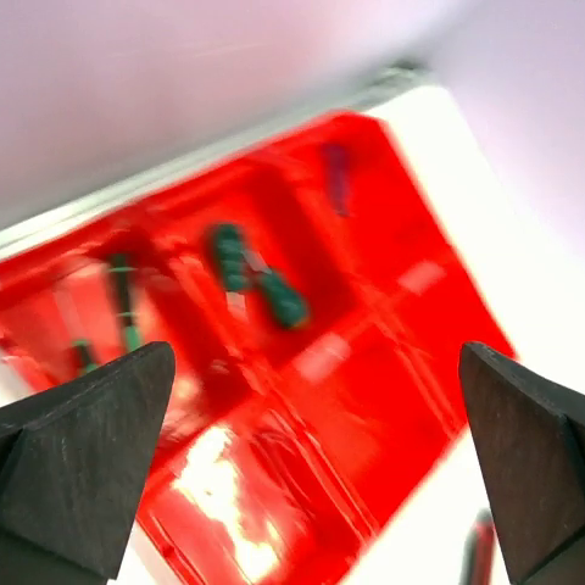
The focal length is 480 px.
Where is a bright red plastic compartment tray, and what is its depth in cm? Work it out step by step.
Position in the image: (299, 435)
Endpoints: (163, 190), (365, 544)
Size in pixels = √((365 − 163)² + (544 − 190)²) = 408 px
True size ≈ 31.6 cm
Depth = focal length × true size ÷ size in pixels = 480 × 31.6 ÷ 408 = 37.2 cm
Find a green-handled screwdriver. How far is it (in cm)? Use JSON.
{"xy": [117, 262], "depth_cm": 36.5}
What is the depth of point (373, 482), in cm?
45.1
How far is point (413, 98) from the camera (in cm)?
60.4
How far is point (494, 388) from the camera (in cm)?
11.8
